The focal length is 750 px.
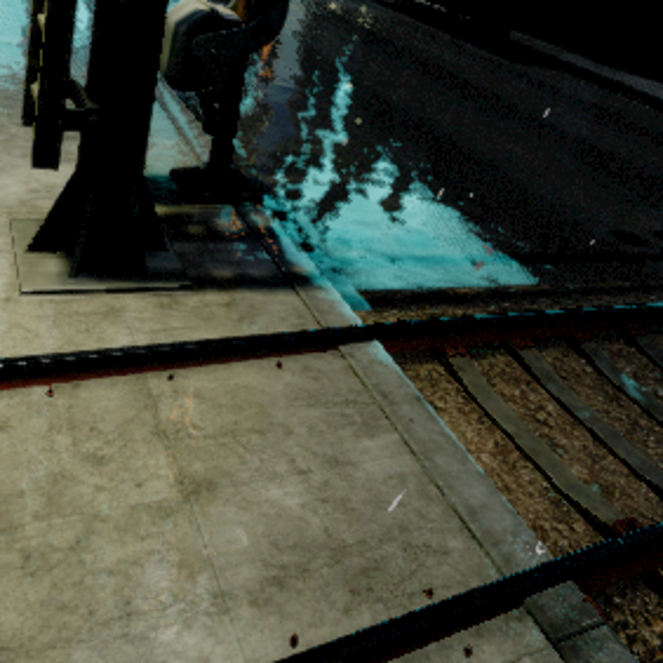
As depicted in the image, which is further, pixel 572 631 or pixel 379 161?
pixel 379 161

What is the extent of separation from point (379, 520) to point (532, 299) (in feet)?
12.0

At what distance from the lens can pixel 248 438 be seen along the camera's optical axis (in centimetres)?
430

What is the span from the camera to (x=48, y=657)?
3.12 meters

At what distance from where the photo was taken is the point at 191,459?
409 centimetres

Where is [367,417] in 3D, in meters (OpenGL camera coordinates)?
(0.25, -0.47, -4.65)

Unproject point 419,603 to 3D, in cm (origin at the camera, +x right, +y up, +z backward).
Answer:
(42, -115, -358)

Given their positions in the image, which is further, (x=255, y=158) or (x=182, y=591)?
(x=255, y=158)

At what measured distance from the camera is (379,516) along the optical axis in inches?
157

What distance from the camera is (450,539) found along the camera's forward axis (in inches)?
155

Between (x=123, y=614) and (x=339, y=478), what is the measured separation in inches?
48.8

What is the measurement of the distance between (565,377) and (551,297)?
1561 mm

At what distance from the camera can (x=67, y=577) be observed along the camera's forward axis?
341 cm

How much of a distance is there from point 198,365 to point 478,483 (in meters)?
1.78

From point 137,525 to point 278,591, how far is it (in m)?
0.70

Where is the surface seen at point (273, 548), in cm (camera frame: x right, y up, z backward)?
(-22, -93, -370)

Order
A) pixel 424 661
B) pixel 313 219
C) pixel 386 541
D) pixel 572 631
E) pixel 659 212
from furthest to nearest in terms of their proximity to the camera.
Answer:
1. pixel 659 212
2. pixel 313 219
3. pixel 386 541
4. pixel 572 631
5. pixel 424 661

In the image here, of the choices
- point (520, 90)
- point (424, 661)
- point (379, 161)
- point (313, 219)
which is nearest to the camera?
point (424, 661)

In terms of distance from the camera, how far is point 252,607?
11.2 feet

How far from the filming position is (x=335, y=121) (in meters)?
11.4

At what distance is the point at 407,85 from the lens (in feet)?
49.8

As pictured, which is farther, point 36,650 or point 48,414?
point 48,414

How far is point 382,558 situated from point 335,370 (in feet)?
4.90
